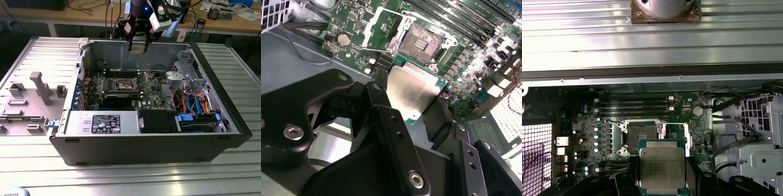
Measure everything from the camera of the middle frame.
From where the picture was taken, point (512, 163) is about 25.2 cm away.
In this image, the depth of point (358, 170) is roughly 6.7 cm.
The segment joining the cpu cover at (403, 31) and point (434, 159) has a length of 23.7 cm.
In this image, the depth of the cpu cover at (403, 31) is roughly 28.5 cm.
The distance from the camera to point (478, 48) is 29.9 cm.
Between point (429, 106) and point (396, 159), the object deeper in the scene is point (429, 106).
